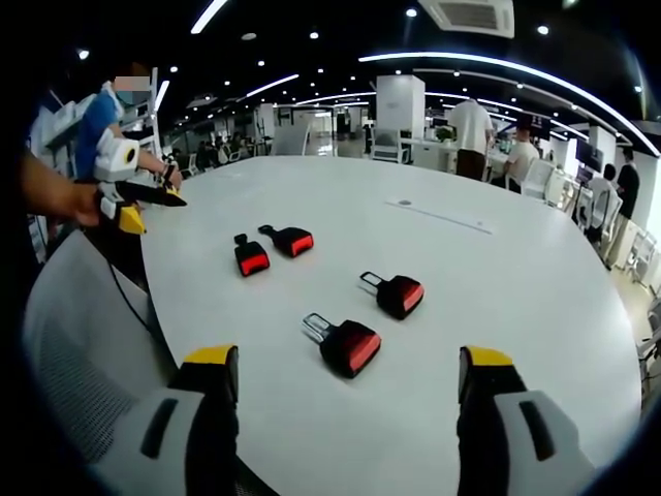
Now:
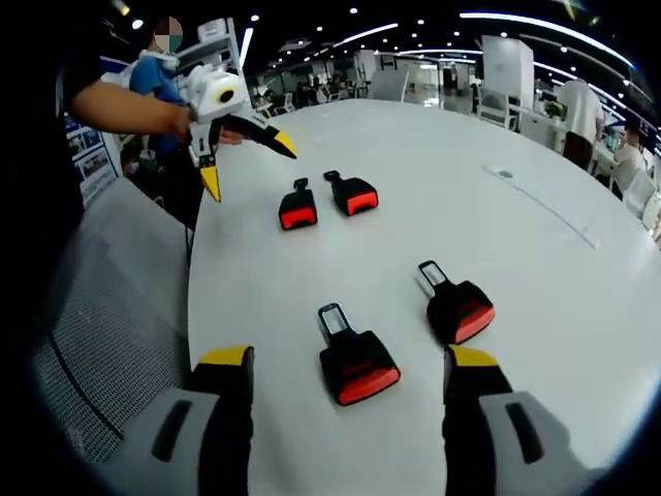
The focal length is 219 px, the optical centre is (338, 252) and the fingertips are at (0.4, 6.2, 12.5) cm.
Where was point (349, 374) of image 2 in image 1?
[348, 346]
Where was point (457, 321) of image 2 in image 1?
[401, 296]
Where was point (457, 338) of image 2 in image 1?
[405, 307]
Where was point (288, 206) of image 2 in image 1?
[243, 255]
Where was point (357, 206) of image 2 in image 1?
[299, 248]
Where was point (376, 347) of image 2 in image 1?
[357, 325]
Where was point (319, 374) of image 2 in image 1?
[321, 364]
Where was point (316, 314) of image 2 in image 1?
[300, 324]
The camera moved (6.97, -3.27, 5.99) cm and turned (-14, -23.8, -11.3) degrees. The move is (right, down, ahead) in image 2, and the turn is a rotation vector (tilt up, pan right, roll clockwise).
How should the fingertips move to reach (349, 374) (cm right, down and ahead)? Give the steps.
Match in image 1: (348, 346)
Lens distortion: large, but it mostly cancels out here
Corrected for the turn = (348, 346) rotated by (14, 23.8, 11.3) degrees = (427, 302)
Shift in x = 427 - 349 = 78 px
Pixels from centre = 427 - 338 = 89 px
Depth = (focal length * move right - pixels from centre * move ahead) / shift = (219 * 6.97 - 89 * 5.99) / 78 = (1526.43 - 533.11) / 78 = 993.32 / 78 = 12.7 cm
Right of the camera: about 0.7 cm
Down from the camera: about 7.9 cm
Offset = (right, down, depth) - fingertips = (0.7, 7.9, 12.7) - (0.4, 6.2, 12.5) = (0.3, 1.7, 0.2) cm
Between the fingers? no
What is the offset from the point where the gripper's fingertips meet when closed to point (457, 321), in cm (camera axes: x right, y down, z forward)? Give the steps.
Match in image 1: (401, 296)
Lens distortion: too large to triangulate
Depth: about 14.2 cm
Right of the camera: about 9.0 cm
Down from the camera: about 5.3 cm
Offset = (right, down, depth) - fingertips = (9.0, 5.3, 14.2) - (0.4, 6.2, 12.5) = (8.6, -0.9, 1.7) cm
Between the fingers? no
